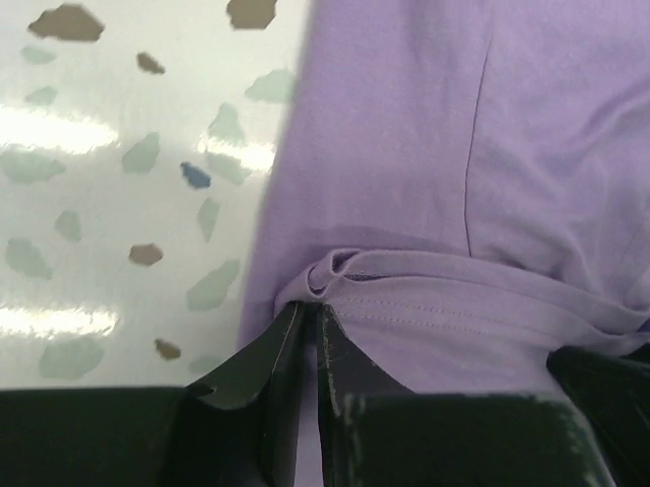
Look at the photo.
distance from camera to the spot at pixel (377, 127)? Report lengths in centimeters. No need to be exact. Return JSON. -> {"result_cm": 15}
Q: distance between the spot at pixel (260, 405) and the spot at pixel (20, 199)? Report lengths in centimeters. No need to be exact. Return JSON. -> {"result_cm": 11}
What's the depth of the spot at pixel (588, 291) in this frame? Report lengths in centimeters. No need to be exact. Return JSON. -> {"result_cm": 19}
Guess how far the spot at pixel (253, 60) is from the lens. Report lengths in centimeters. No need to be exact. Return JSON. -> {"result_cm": 14}
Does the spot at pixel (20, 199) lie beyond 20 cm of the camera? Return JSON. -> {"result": false}
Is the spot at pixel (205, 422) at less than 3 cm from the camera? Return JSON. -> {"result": false}
